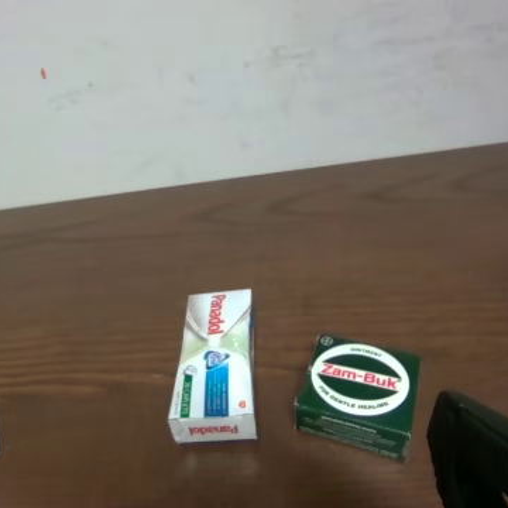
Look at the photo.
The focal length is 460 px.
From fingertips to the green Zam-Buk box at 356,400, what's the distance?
19.4 cm.
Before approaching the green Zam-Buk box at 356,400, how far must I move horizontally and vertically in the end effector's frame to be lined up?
Right: 8.9 cm / down: 11.6 cm.
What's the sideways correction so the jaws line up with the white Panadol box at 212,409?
Right: 0.8 cm.
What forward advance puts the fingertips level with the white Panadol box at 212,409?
13.0 cm.
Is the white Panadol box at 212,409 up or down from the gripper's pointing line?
Down.
